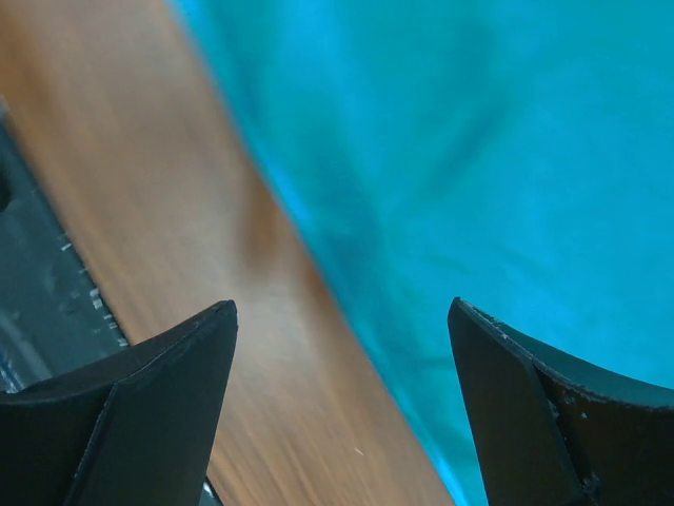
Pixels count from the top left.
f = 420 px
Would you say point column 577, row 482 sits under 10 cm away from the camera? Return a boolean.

True

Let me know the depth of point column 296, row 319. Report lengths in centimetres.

Approximately 22.0 cm.

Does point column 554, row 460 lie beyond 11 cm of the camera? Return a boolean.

False

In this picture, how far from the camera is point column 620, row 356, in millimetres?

I'd say 238 mm.

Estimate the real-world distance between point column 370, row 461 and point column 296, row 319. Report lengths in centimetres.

That's roughly 10.0 cm.

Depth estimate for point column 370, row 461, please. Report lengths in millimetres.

Somewhere near 245 mm.

